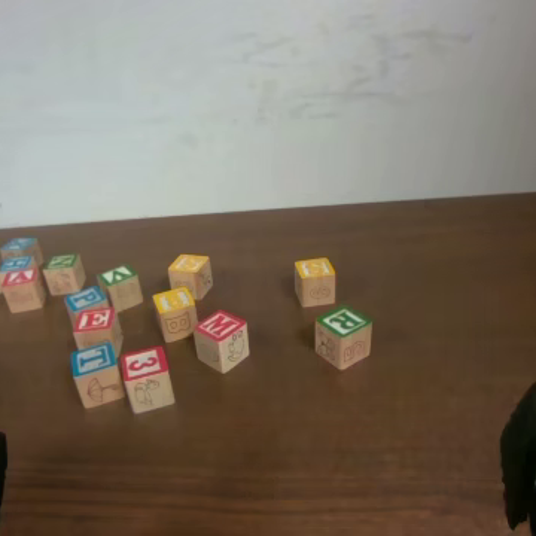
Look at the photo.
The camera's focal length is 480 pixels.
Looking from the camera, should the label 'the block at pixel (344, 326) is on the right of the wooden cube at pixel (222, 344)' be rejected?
no
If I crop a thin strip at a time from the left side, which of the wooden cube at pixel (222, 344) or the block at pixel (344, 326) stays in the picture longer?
the block
